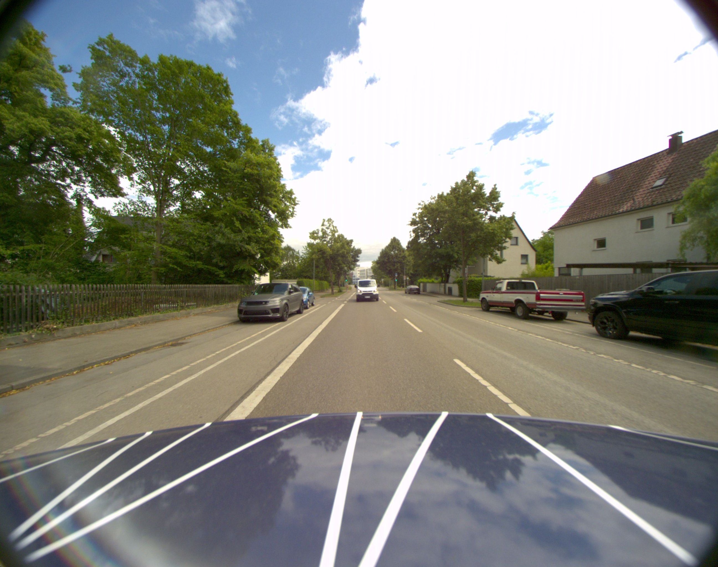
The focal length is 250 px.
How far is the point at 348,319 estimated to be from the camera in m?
11.8

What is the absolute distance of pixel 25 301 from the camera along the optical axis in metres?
6.11

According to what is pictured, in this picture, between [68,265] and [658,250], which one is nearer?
[658,250]

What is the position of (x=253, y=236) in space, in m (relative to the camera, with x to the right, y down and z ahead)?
(-7.07, -3.32, 16.71)

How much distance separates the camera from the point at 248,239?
701 inches

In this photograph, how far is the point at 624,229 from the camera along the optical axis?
650 inches

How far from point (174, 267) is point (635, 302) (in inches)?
910

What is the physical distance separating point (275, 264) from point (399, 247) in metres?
46.9

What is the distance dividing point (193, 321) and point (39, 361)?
5669 millimetres

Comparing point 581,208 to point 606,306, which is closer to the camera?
point 606,306

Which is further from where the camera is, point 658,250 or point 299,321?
point 658,250

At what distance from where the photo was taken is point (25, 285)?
6.14 metres

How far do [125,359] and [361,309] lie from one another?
12.1 meters

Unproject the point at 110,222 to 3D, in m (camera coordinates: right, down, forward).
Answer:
(-18.00, -4.60, 18.16)

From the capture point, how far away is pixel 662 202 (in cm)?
1462

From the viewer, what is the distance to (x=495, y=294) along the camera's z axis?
13.6m

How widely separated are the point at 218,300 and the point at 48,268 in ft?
35.3

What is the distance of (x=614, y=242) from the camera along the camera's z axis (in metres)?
17.1

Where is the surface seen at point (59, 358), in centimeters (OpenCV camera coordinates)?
(-671, 161, 563)

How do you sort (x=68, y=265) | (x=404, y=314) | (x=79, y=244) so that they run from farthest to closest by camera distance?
(x=79, y=244)
(x=68, y=265)
(x=404, y=314)

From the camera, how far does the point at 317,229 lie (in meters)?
35.9

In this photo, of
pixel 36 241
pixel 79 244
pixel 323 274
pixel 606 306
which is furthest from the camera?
pixel 323 274

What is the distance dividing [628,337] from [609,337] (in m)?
0.58
